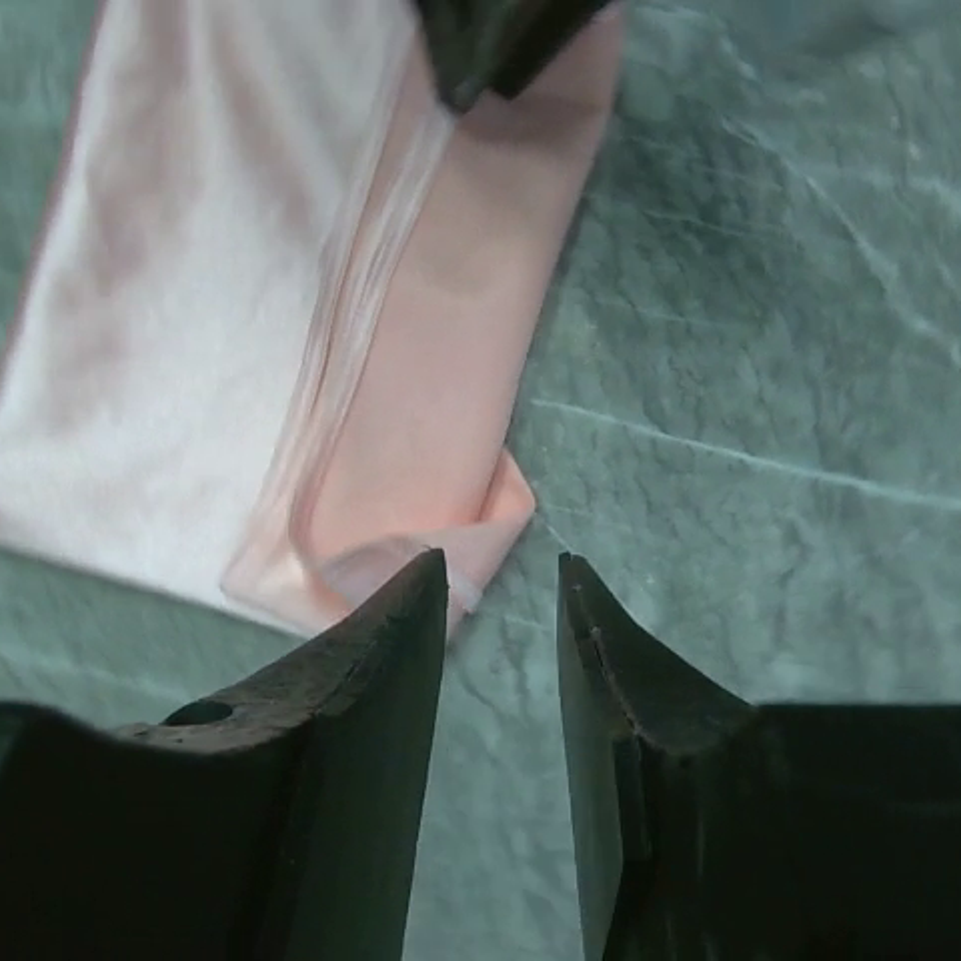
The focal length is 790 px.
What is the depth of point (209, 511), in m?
0.273
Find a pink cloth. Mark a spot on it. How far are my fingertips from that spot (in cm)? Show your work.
Where the fingertips would meet: pixel (497, 574), depth ≈ 14.9 cm
Pink cloth: pixel (251, 401), depth ≈ 27.1 cm
Forward = object depth - fingertip depth = 27.1 - 14.9 = 12.2 cm
Right of the fingertips ≈ -9.0 cm
Down from the fingertips ≈ -4.4 cm
Distance = sqrt(forward^2 + right^2 + down^2) = sqrt(12.2^2 + (-9.0)^2 + (-4.4)^2) = 15.8 cm
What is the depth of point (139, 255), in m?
0.275
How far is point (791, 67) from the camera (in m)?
0.273
